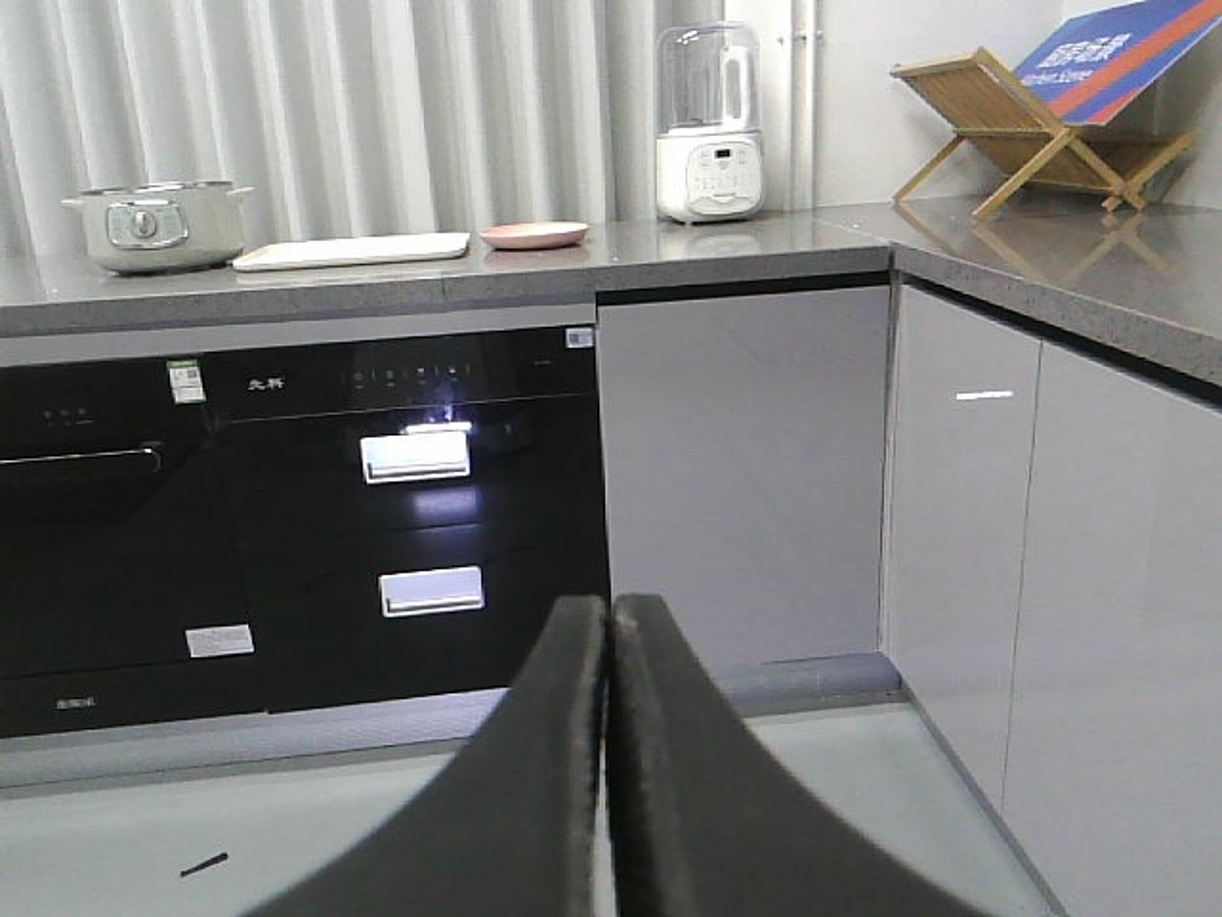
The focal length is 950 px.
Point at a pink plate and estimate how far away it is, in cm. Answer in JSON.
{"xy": [516, 234], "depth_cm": 164.0}
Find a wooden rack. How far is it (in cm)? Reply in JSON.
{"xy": [974, 90], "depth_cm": 169.5}
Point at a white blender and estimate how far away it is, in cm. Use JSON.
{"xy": [711, 144], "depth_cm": 180.1}
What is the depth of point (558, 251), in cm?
159.5
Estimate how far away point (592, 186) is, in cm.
203.0
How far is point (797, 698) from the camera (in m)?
1.725
